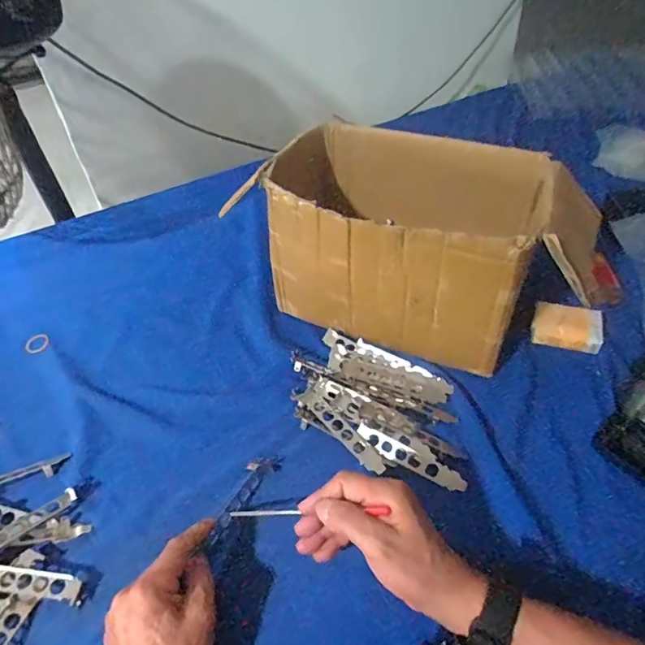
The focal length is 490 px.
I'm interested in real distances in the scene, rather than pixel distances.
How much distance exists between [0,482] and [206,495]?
8.81 inches

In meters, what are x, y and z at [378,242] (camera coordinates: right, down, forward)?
(0.056, -0.081, 0.491)

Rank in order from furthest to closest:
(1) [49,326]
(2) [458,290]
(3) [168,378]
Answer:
1. (1) [49,326]
2. (3) [168,378]
3. (2) [458,290]

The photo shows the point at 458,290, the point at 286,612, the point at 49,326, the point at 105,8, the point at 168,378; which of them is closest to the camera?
the point at 286,612

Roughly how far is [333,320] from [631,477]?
35.3cm

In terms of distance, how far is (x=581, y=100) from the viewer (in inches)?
39.42

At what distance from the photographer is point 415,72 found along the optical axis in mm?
1352

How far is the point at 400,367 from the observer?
22.75 inches

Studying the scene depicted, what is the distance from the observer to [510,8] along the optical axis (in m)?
1.31

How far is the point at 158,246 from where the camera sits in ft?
2.60

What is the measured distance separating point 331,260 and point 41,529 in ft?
1.28

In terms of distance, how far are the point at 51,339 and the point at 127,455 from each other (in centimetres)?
24.6

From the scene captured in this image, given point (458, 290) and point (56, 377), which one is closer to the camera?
point (458, 290)

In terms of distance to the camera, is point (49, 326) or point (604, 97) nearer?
point (49, 326)

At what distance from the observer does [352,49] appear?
133.4 cm

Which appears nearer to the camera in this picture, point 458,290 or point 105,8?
point 458,290

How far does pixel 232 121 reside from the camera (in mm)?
1074

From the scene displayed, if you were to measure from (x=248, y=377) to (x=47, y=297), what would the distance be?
0.36m

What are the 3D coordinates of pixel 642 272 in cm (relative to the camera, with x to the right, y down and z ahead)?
(43.2, -6.7, 65.8)

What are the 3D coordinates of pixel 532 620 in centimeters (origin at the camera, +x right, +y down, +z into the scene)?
(14.7, 20.8, 34.1)

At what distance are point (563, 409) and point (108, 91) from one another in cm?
104.8

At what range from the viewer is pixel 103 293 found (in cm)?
73.2

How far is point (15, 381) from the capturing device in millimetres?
619
